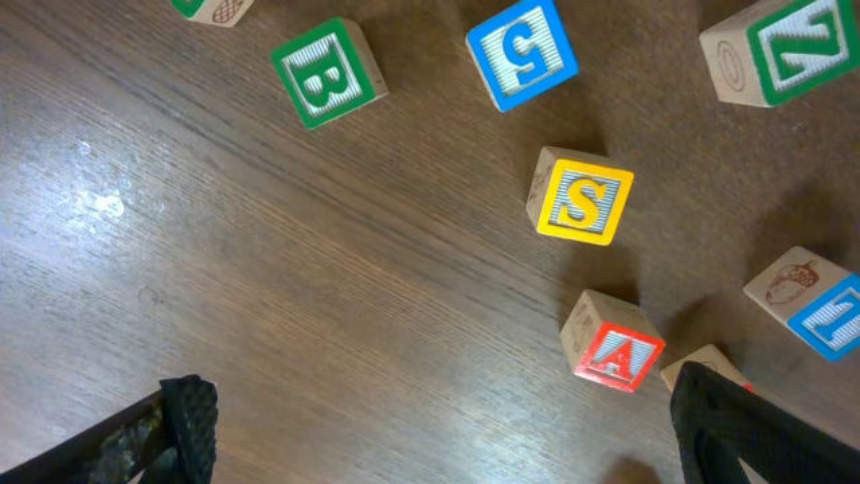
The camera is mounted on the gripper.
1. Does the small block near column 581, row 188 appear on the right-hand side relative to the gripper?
yes
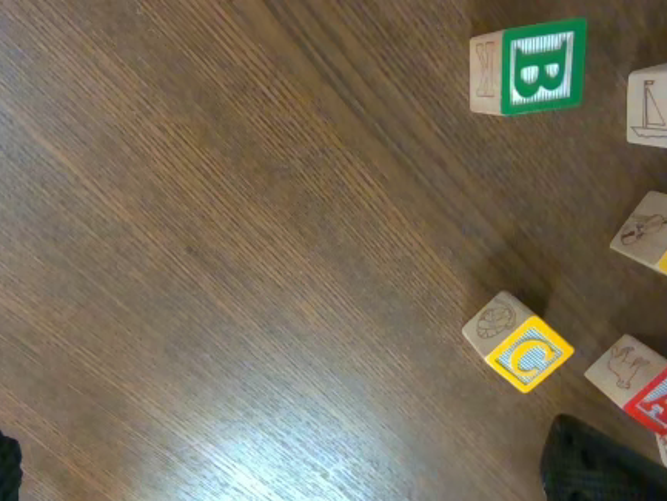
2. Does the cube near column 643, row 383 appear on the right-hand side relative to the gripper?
yes
